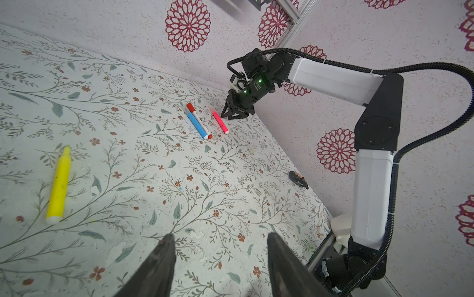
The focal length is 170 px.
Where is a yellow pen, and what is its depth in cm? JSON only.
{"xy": [58, 185], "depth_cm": 23.7}
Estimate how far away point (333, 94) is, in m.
0.372
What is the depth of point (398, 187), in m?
0.550
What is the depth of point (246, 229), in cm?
38.4
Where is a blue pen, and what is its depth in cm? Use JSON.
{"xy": [197, 125], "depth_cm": 51.8}
